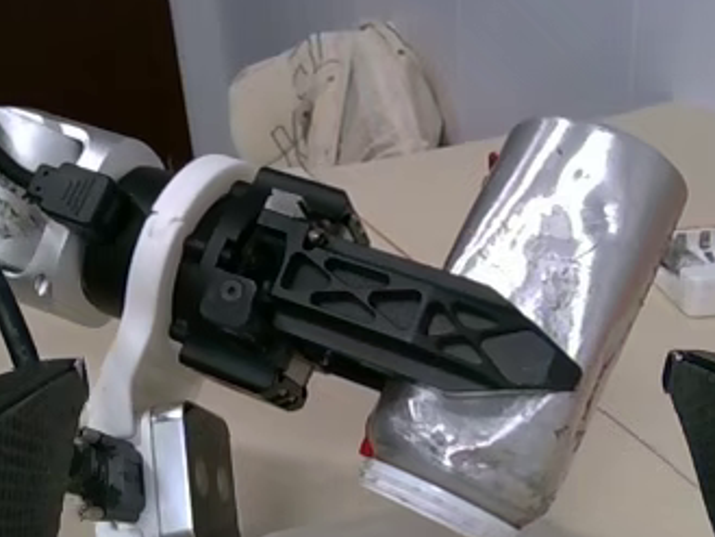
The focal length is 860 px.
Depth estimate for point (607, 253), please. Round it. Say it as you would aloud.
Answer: twenty-two centimetres
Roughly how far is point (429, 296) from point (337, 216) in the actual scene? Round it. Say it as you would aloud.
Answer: four centimetres
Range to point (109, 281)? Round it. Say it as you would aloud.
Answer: twenty-four centimetres
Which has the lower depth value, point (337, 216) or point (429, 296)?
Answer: point (429, 296)
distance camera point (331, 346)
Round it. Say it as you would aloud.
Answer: twenty-two centimetres
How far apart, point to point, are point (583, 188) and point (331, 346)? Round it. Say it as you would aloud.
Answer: eight centimetres
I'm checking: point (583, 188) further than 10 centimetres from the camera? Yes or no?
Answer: yes
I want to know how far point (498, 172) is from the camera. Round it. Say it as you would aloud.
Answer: twenty-four centimetres
